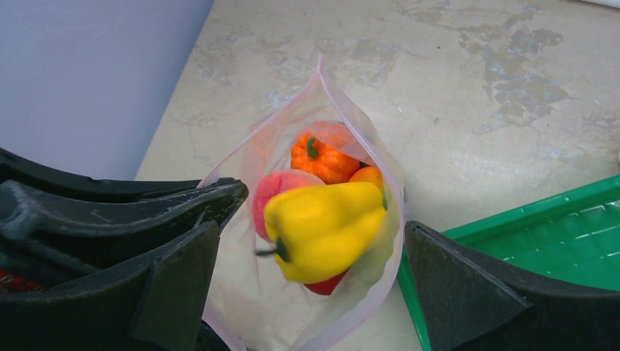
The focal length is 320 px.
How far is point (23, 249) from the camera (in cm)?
9.1
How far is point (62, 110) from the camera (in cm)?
47.0
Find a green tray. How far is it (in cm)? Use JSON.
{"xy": [554, 237], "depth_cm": 35.8}
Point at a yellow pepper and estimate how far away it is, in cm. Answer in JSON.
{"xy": [324, 219], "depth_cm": 20.6}
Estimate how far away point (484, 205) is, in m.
0.391
